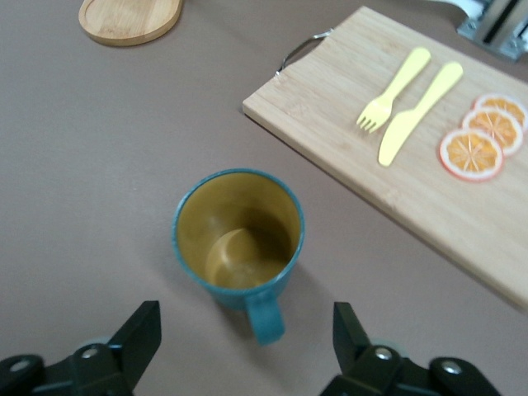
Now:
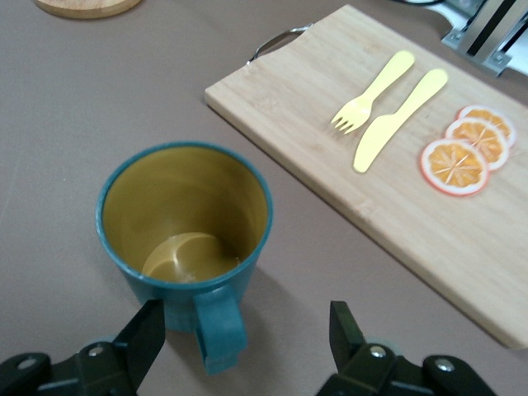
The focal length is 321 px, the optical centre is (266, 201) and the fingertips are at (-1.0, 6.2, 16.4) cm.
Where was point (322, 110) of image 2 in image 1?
[347, 111]
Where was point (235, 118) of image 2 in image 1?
[271, 125]
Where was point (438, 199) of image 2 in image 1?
[457, 184]
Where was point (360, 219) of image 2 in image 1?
[387, 207]
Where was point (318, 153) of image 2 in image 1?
[346, 150]
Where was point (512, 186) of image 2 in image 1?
[525, 168]
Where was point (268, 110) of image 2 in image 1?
[299, 115]
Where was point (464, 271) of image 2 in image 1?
[482, 247]
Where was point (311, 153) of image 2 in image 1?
[340, 152]
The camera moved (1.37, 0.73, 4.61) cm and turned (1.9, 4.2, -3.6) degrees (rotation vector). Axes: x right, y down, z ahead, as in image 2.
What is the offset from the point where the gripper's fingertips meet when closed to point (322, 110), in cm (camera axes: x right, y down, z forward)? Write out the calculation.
Match in image 1: (347, 111)
Lens distortion: small
Without the rotation = (347, 111) rotated by (-1.9, -4.2, 3.6) degrees = (327, 128)
Disparity in y = 128 - 110 = 18 px
Pixels from centre = 128 - 201 = -73 px
Depth = (focal length * move down - pixels from centre * move ahead) / disparity = (321 * 0.73 - (-73) * 4.61) / 18 = (234.33 - (-336.53)) / 18 = 570.86 / 18 = 31.7 cm
Right of the camera = (x - centre x) * depth / focal length = (322 - 266) * 31.7 / 321 = 5.5 cm
Down from the camera = (y - centre y) * depth / focal length = (110 - 201) * 31.7 / 321 = -9.0 cm
Offset = (right, down, depth) - fingertips = (5.5, -9.0, 31.7) - (-1.0, 6.2, 16.4) = (6.5, -15.2, 15.3) cm
Would the fingertips close on that exact spot? no
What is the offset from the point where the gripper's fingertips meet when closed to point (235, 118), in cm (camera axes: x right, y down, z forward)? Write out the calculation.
Match in image 1: (271, 125)
Lens distortion: small
Without the rotation = (271, 125) rotated by (-1.9, -4.2, 3.6) degrees = (252, 136)
Disparity in y = 136 - 118 = 18 px
Pixels from centre = 136 - 201 = -65 px
Depth = (focal length * move down - pixels from centre * move ahead) / disparity = (321 * 0.73 - (-65) * 4.61) / 18 = (234.33 - (-299.65)) / 18 = 533.98 / 18 = 29.7 cm
Right of the camera = (x - centre x) * depth / focal length = (235 - 266) * 29.7 / 321 = -2.9 cm
Down from the camera = (y - centre y) * depth / focal length = (118 - 201) * 29.7 / 321 = -7.7 cm
Offset = (right, down, depth) - fingertips = (-2.9, -7.7, 29.7) - (-1.0, 6.2, 16.4) = (-1.9, -13.9, 13.3) cm
Would the fingertips close on that exact spot? no
